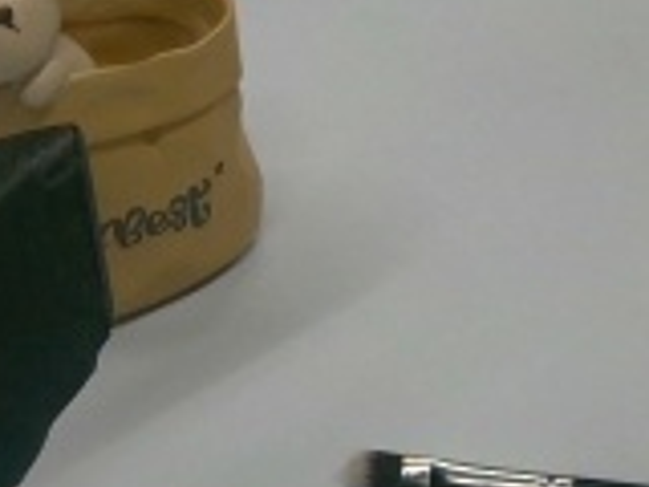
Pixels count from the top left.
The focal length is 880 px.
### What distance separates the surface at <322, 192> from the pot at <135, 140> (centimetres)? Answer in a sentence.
The pot at <135, 140> lies at a distance from the surface at <322, 192> of about 9.0 cm.

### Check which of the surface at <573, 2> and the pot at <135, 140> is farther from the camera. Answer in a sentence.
Comparing how far the surface at <573, 2> and the pot at <135, 140> are from the camera, the farther is the surface at <573, 2>.

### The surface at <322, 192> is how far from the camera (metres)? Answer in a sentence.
In this image, the depth of the surface at <322, 192> is roughly 0.305 m.

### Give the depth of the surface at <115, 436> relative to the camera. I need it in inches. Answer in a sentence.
Seen from the camera, the surface at <115, 436> lies at a depth of 9.1 in.

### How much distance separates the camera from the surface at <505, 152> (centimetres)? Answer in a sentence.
The surface at <505, 152> is at a depth of 32.0 cm.

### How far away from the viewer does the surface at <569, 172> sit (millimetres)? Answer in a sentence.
The depth of the surface at <569, 172> is 310 mm.

